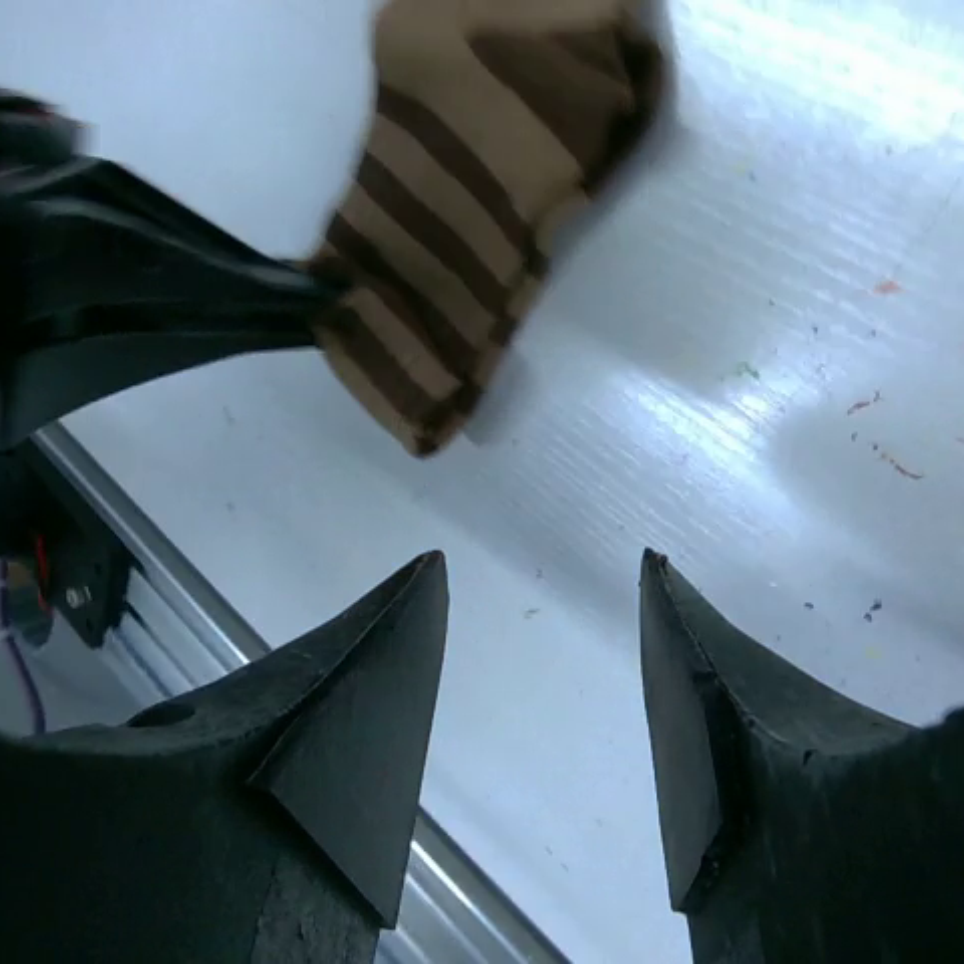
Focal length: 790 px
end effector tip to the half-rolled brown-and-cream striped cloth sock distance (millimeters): 133
